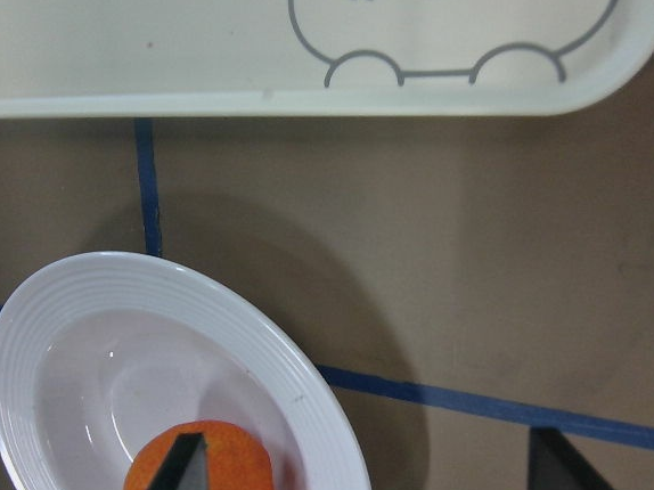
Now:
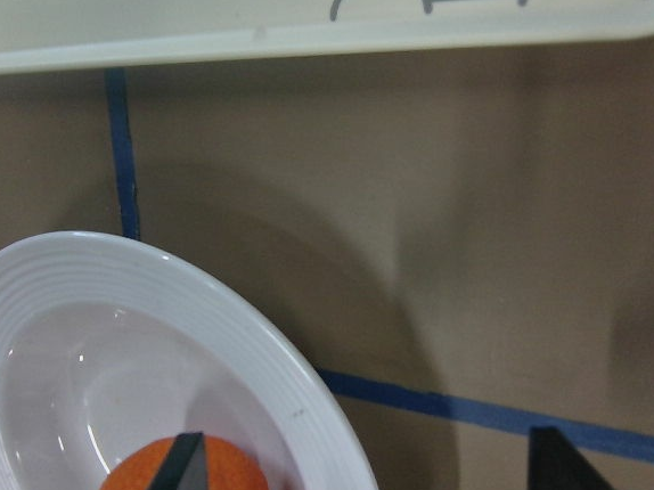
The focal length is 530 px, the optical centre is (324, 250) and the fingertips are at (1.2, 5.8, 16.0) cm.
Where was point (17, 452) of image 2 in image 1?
[49, 440]
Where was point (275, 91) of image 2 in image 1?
[278, 140]
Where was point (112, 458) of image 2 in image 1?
[132, 443]
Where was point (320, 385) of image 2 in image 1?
[317, 376]
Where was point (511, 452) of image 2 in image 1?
[471, 431]
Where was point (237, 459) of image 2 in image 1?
[245, 439]
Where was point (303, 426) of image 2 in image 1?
[303, 409]
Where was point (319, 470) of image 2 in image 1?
[315, 444]
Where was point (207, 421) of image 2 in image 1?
[218, 408]
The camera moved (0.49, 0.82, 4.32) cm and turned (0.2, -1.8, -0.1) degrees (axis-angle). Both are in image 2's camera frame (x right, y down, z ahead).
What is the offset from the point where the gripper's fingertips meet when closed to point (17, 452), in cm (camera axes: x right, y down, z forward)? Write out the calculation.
Match in image 1: (49, 440)
Lens distortion: small
With the camera's turn undone = (49, 440) rotated by (-0.2, 1.8, 0.1) degrees = (69, 439)
Disparity in x = 69 - 17 = 52 px
Pixels from centre = 69 - 324 = -255 px
Depth = (focal length * move right - pixels from centre * move ahead) / disparity = (530 * 0.49 - (-255) * 4.32) / 52 = (259.7 - (-1101.6)) / 52 = 1361.3 / 52 = 26.2 cm
Right of the camera ~ -15.3 cm
Down from the camera ~ 10.1 cm
From the fingertips = (right, down, depth) - fingertips = (-15.3, 10.1, 26.2) - (1.2, 5.8, 16.0) = (-16.5, 4.3, 10.2) cm
If I closed now, would that point be between the fingertips? no
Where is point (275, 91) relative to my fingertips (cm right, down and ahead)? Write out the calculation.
Match in image 1: (278, 140)
Lens distortion: small
With the camera's turn undone = (278, 140) rotated by (-0.2, 1.8, 0.1) degrees = (295, 142)
Disparity in y = 142 - 91 = 51 px
Pixels from centre = 142 - 250 = -108 px
Depth = (focal length * move down - pixels from centre * move ahead) / disparity = (530 * 0.82 - (-108) * 4.32) / 51 = (434.6 - (-466.56)) / 51 = 901.16 / 51 = 17.7 cm
Right of the camera = (x - centre x) * depth / focal length = (275 - 324) * 17.7 / 530 = -1.6 cm
Down from the camera = (y - centre y) * depth / focal length = (91 - 250) * 17.7 / 530 = -5.3 cm
From the fingertips = (right, down, depth) - fingertips = (-1.6, -5.3, 17.7) - (1.2, 5.8, 16.0) = (-2.8, -11.1, 1.7) cm
If I closed now, would that point be between the fingertips? no
